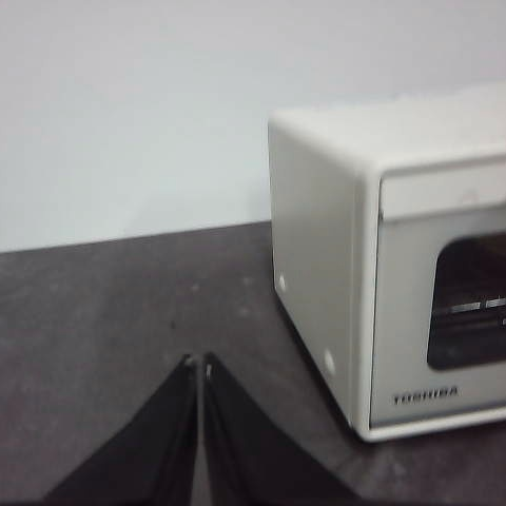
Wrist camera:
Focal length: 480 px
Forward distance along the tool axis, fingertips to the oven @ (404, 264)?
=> The approach depth from the fingertips to the oven @ (404, 264) is about 0.119 m.
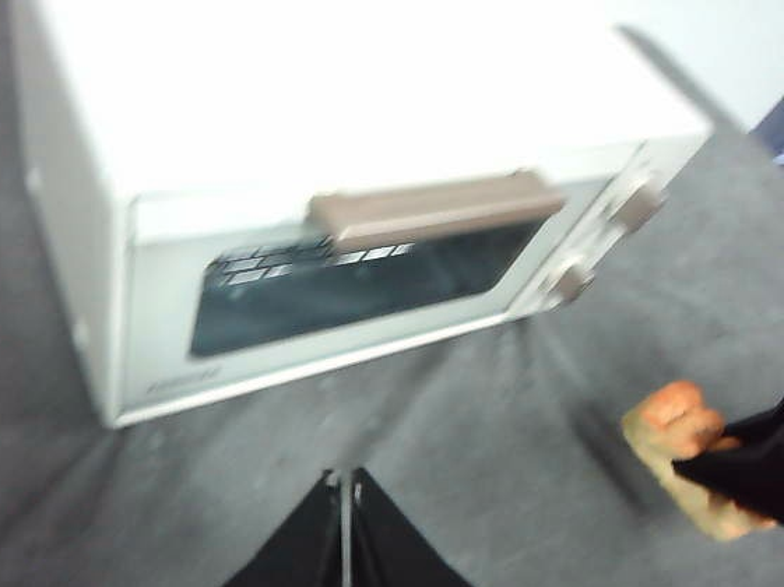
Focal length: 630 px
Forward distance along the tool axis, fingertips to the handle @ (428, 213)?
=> The approach depth from the fingertips to the handle @ (428, 213) is about 0.171 m.
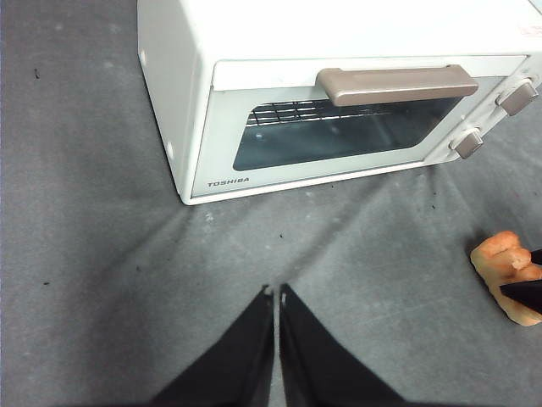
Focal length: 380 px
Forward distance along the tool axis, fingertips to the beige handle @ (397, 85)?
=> The approach depth from the fingertips to the beige handle @ (397, 85) is about 0.173 m.
